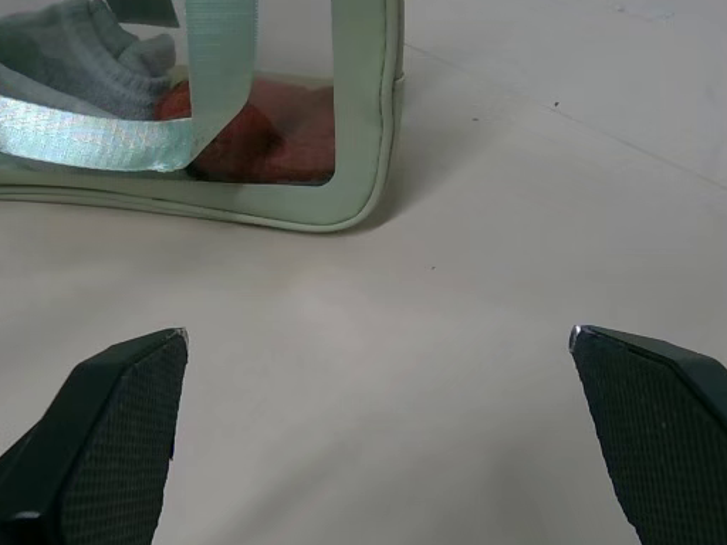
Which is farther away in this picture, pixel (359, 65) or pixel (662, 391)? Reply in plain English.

Between pixel (359, 65) and pixel (662, 391), the object deeper in the scene is pixel (359, 65).

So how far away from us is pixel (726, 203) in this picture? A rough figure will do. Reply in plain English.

Pixel (726, 203) is at a depth of 27 centimeters.

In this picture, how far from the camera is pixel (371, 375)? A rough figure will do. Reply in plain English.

Pixel (371, 375) appears at a camera distance of 21 centimeters.

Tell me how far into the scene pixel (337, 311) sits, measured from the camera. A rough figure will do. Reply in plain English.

The estimated depth of pixel (337, 311) from the camera is 23 centimeters.

